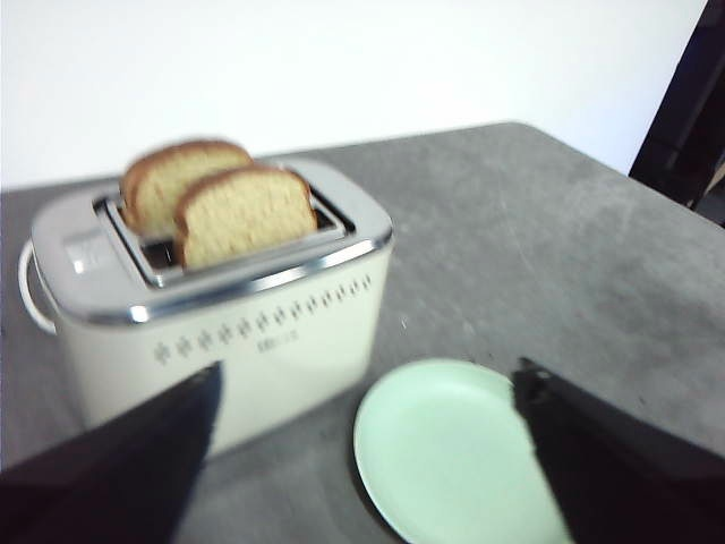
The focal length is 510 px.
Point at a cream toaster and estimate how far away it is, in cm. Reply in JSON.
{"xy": [286, 314], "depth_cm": 36.5}
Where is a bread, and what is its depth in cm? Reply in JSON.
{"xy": [242, 210], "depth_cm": 35.2}
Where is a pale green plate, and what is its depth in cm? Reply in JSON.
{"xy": [449, 469], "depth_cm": 44.7}
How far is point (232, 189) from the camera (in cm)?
34.4
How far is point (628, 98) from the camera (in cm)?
142.6
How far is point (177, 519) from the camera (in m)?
0.109
